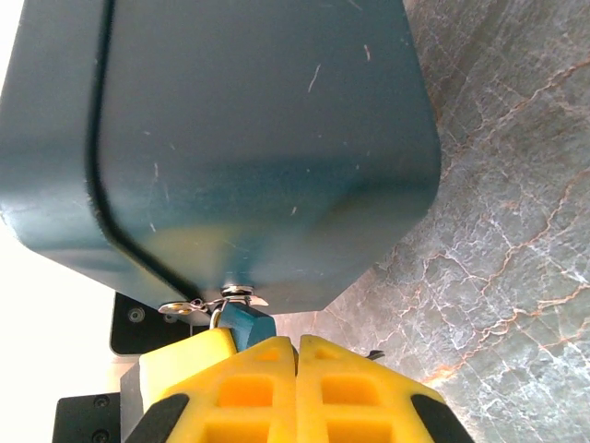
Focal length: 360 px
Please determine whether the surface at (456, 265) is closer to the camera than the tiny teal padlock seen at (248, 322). No
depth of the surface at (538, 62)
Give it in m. 0.106 metres
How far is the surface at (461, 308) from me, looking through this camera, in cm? 14.9 centimetres
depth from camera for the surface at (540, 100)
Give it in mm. 107 millimetres
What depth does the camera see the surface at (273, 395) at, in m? 0.065 metres
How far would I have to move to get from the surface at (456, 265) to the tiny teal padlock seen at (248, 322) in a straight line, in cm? 8.9 centimetres
